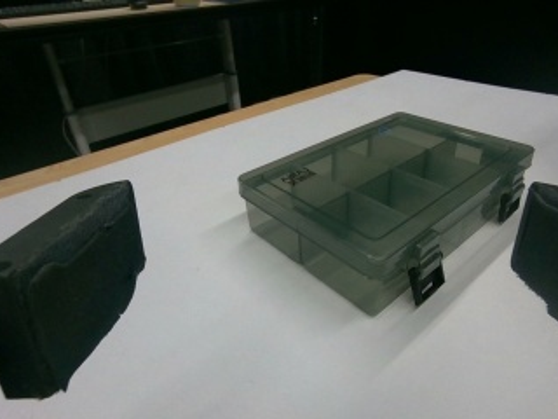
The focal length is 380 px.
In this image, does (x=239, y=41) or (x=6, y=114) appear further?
(x=239, y=41)

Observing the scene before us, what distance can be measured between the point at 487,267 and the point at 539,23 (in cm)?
74.1

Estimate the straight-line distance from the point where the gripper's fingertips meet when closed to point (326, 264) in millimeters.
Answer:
129

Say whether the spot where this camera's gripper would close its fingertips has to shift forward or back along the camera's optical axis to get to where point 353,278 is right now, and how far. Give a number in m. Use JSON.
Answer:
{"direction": "forward", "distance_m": 0.108}

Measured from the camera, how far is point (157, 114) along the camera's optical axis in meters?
1.72

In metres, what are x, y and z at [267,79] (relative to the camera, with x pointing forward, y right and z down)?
(2.459, -0.069, -0.841)

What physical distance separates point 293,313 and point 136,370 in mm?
90

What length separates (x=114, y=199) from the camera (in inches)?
3.16

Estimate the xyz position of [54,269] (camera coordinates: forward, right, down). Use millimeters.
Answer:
(63, -36, 10)

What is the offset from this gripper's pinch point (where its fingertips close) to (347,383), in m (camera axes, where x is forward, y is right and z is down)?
(0.074, 0.018, 0.084)

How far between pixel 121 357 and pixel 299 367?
0.10m

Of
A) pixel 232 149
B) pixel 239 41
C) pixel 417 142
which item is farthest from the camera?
pixel 239 41

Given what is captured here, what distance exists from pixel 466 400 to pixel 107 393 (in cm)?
17.4

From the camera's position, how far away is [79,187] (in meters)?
0.38

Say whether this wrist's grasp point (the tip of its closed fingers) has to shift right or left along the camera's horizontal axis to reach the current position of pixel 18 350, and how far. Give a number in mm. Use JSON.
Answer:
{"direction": "left", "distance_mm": 56}

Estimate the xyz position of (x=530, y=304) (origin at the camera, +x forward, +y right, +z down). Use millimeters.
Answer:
(215, 150, 57)

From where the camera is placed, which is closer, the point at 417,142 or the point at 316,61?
the point at 417,142

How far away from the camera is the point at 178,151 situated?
17.57 inches

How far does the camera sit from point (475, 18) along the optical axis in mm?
871

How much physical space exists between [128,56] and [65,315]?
185.8 centimetres

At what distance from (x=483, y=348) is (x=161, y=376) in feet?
0.56

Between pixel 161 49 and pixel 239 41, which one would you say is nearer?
pixel 161 49

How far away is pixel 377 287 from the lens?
0.20 meters

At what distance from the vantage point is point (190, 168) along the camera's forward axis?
15.97 inches

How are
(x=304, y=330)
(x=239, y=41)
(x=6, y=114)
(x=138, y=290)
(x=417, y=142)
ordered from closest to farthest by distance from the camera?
(x=304, y=330) → (x=138, y=290) → (x=417, y=142) → (x=6, y=114) → (x=239, y=41)

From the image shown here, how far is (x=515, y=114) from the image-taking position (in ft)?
1.60

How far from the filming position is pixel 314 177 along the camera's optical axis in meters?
0.28
